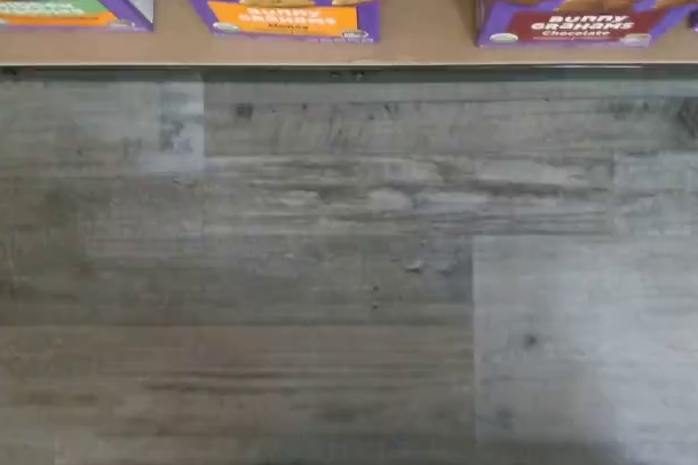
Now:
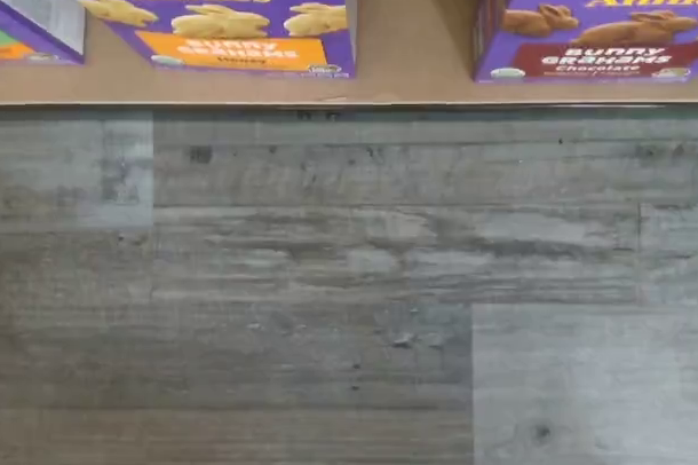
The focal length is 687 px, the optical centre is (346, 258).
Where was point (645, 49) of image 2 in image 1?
[612, 17]
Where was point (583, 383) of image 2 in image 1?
[564, 300]
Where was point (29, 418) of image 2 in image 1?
[100, 333]
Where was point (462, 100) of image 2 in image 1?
[466, 61]
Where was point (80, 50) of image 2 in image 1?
[151, 19]
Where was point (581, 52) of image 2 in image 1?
[562, 19]
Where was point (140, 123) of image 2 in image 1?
[192, 83]
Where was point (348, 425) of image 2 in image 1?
[369, 337]
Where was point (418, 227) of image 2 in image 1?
[427, 171]
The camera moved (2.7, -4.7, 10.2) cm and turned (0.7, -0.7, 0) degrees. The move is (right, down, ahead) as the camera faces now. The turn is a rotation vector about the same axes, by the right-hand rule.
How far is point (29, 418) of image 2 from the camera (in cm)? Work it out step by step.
In image 1: (100, 333)
Lens distortion: small
Without the rotation = (100, 333) rotated by (-0.7, 0.7, 0) degrees = (109, 341)
Disparity in x = 109 - 29 = 80 px
Pixels from centre = 109 - 346 = -237 px
Depth = (focal length * move right - pixels from centre * move ahead) / disparity = (687 * 2.7 - (-237) * 10.2) / 80 = (1854.9 - (-2417.4)) / 80 = 4272.3 / 80 = 53.4 cm
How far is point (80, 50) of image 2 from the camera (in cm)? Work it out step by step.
In image 1: (151, 19)
Lens distortion: small
Without the rotation = (151, 19) rotated by (-0.7, 0.7, 0) degrees = (161, 29)
Disparity in x = 161 - 80 = 81 px
Pixels from centre = 161 - 346 = -185 px
Depth = (focal length * move right - pixels from centre * move ahead) / disparity = (687 * 2.7 - (-185) * 10.2) / 81 = (1854.9 - (-1887)) / 81 = 3741.9 / 81 = 46.2 cm
